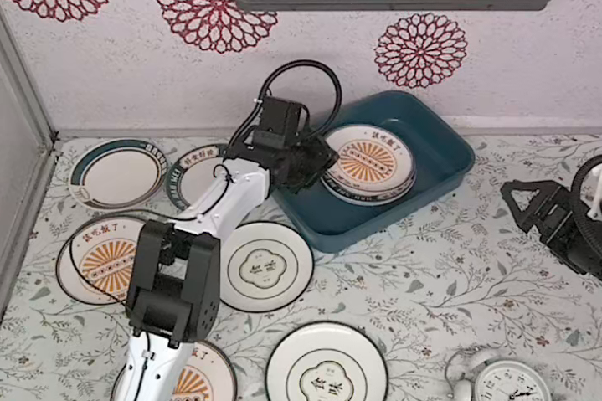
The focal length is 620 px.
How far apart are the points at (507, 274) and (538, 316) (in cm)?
8.6
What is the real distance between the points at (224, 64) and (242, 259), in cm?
37.6
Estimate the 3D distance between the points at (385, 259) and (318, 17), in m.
0.439
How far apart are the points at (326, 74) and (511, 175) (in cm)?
45.5
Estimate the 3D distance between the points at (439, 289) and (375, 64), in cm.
44.1
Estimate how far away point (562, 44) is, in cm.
114.5
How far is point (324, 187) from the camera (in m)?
1.122
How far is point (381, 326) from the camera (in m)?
0.974
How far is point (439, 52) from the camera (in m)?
1.163
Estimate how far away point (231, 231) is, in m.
0.779
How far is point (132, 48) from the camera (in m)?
1.137
